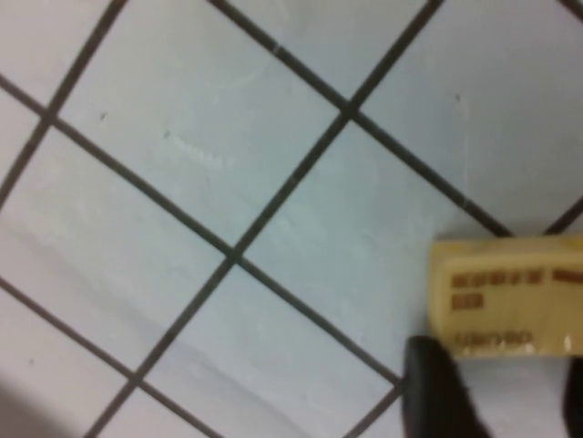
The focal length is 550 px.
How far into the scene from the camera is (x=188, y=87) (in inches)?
4.48

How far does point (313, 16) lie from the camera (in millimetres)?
108

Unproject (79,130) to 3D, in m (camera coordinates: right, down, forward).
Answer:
(-0.045, -0.021, 0.119)

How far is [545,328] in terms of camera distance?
0.336 ft

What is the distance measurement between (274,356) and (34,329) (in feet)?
0.19

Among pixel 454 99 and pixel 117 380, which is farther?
pixel 117 380

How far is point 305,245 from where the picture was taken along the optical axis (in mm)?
120

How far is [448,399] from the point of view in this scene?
9.1 cm

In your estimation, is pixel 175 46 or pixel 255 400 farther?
pixel 255 400

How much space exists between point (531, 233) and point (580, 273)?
1.8 cm

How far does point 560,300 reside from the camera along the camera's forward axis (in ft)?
0.33

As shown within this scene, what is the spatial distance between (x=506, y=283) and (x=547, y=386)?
0.04 meters

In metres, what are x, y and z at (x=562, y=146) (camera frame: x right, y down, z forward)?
(0.054, -0.017, 0.110)

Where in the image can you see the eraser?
[509,296]

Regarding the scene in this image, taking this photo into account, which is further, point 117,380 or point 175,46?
point 117,380

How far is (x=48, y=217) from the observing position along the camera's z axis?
0.12m

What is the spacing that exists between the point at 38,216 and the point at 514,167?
103mm

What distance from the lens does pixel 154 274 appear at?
0.413 ft
